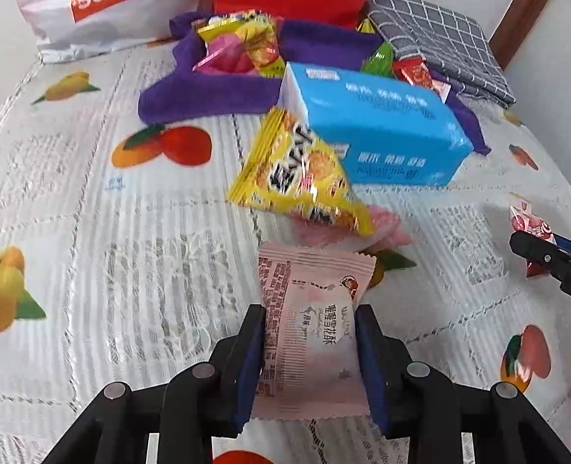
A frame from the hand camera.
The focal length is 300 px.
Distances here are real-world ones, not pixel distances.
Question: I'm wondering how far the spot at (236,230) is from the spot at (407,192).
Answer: Around 15 centimeters

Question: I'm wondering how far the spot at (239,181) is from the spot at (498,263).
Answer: Around 22 centimeters

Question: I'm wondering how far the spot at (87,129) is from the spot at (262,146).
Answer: Around 17 centimeters

